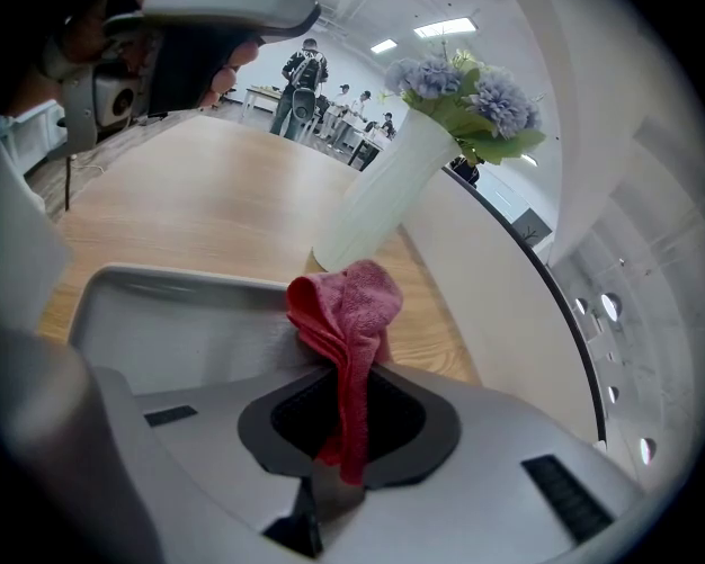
The picture puts the red cloth at pixel (344, 321) at a depth of 10 centimetres.
The camera is separated from pixel (485, 272) by 35 centimetres.
From the viewpoint of this photo, pixel (407, 245) is 50 centimetres away.
Comparing pixel (389, 209) with pixel (315, 204), the nearer to the camera is pixel (389, 209).
The distance between the lens and pixel (321, 302) is 11 centimetres.
Pixel (485, 272) lies at a distance from the red cloth at pixel (344, 321) of about 41 centimetres.
Of pixel (487, 284) and pixel (367, 292), the one farther from the camera is pixel (487, 284).
